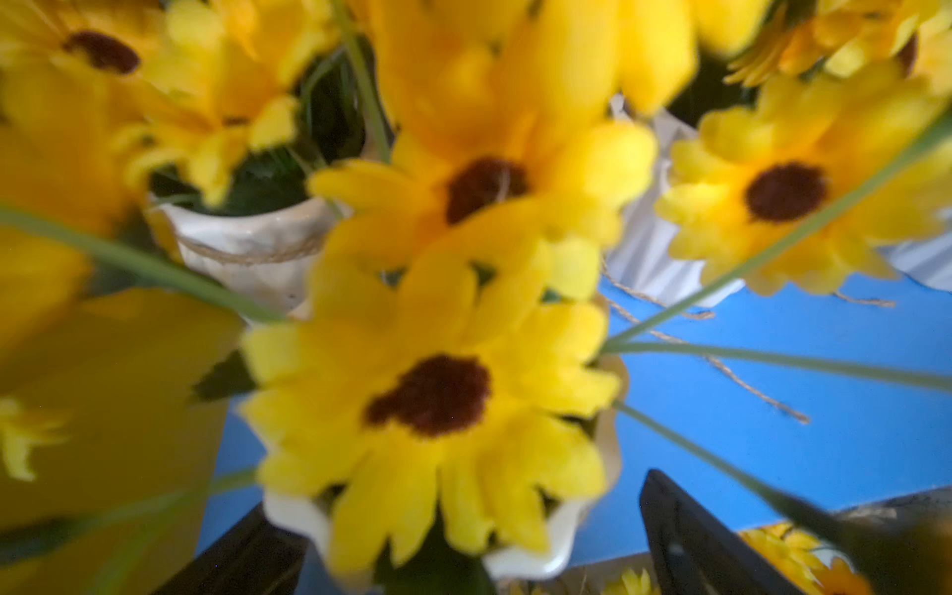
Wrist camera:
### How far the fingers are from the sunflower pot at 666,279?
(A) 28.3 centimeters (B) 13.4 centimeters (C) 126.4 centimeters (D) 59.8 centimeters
B

